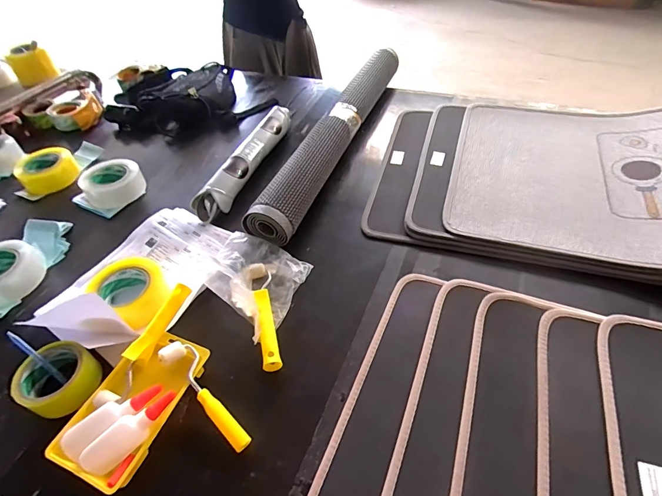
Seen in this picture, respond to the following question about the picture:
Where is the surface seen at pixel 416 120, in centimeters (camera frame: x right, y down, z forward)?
(20.8, -31.2, 95.1)

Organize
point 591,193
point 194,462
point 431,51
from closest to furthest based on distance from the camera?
point 194,462 → point 591,193 → point 431,51

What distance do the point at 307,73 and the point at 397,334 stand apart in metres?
1.127

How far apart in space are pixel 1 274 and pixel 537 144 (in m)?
1.008

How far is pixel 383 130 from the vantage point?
0.943m

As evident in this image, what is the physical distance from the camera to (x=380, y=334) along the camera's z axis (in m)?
0.600

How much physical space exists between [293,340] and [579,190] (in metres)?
0.618

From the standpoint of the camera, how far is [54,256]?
0.644 meters

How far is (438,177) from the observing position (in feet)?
2.670

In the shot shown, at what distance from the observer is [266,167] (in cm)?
86.2

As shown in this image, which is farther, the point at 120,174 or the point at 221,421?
the point at 120,174

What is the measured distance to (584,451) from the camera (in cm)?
47.0

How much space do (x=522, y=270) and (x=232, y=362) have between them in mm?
502

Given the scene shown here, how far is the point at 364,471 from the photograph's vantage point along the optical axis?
47.3cm

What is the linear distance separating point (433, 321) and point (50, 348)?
1.768ft

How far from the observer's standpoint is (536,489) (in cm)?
44.8

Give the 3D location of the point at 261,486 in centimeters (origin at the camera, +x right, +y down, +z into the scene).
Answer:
(-8.3, 28.5, 46.6)

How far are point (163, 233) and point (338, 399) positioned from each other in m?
0.427

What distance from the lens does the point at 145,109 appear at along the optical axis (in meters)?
0.898

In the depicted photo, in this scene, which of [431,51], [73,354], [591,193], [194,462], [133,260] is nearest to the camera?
[194,462]

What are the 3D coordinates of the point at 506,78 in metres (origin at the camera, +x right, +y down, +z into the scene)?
(1.056, -1.021, 2.349)

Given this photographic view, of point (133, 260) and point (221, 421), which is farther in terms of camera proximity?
point (133, 260)
